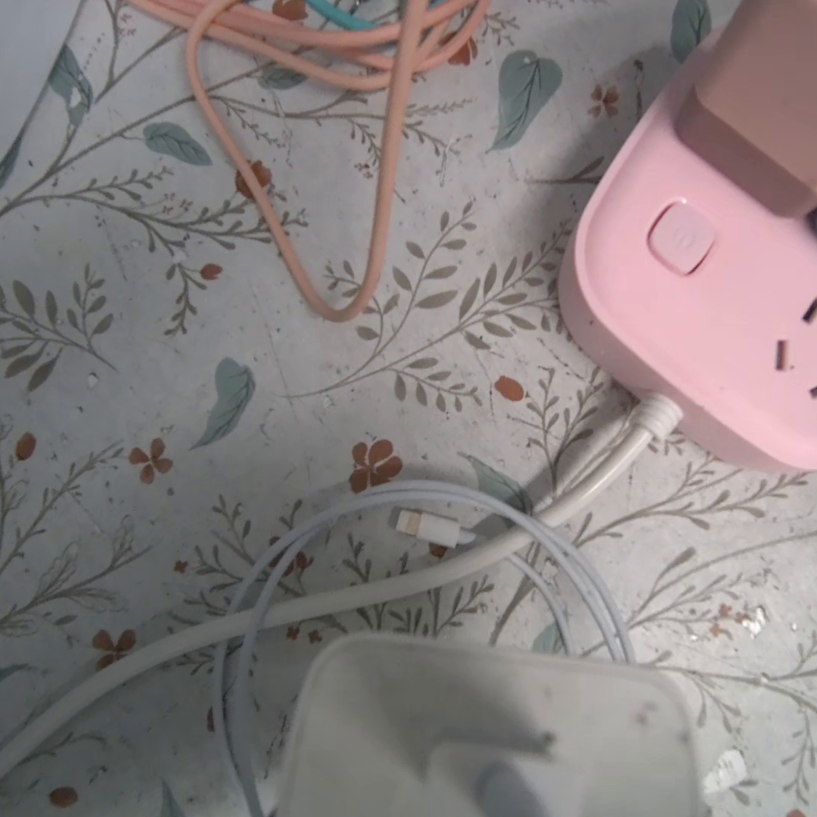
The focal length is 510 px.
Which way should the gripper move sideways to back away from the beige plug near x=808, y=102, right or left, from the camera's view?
Left
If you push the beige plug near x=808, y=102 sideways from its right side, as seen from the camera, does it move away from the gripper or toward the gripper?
Toward the gripper
